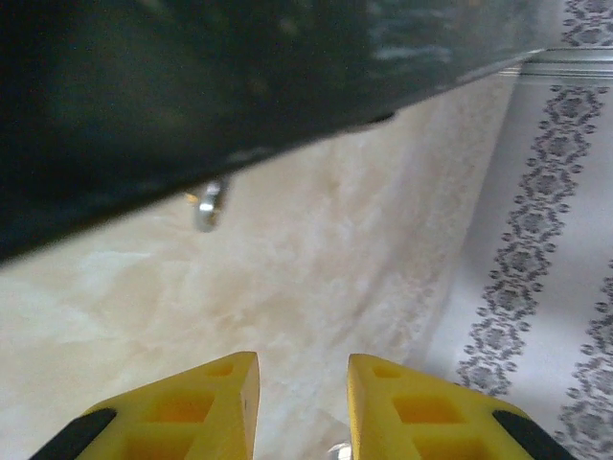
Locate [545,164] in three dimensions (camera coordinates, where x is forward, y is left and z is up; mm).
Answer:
(557, -367, 103)

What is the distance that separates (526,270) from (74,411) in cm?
58.6

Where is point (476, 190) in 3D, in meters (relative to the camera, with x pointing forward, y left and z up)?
(0.500, -0.235, 0.057)

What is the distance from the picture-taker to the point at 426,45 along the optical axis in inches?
1.83

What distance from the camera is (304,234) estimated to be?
19.4 cm

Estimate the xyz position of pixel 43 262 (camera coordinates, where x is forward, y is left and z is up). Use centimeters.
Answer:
(9.8, 6.7, -0.8)

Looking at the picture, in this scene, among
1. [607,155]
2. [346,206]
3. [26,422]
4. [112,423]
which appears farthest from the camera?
[607,155]

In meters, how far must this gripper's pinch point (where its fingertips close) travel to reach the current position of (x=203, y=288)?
0.067

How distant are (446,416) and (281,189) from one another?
0.119 metres

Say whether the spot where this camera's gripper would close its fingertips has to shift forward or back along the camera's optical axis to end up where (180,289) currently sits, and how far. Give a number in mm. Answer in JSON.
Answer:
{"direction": "forward", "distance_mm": 44}

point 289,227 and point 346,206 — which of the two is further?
point 346,206

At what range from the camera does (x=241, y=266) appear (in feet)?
0.532

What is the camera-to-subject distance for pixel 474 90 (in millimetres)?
370

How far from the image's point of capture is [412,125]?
0.883 ft

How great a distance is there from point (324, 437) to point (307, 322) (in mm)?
131

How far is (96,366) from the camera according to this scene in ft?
0.389

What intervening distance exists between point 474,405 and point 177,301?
0.346 ft

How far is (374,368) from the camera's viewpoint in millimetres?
81

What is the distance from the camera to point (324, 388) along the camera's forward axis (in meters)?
0.269

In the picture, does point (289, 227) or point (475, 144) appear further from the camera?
point (475, 144)

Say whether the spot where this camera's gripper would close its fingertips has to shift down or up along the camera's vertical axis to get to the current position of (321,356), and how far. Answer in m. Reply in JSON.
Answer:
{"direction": "down", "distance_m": 0.048}

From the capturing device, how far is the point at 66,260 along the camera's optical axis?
0.337ft

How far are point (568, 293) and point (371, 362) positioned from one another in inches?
22.03

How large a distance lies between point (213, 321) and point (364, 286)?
0.480 feet

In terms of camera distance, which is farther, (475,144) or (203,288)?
(475,144)

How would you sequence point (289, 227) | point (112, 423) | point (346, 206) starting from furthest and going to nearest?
point (346, 206), point (289, 227), point (112, 423)

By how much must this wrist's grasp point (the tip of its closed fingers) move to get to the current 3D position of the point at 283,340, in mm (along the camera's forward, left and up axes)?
(113, 10, -25)
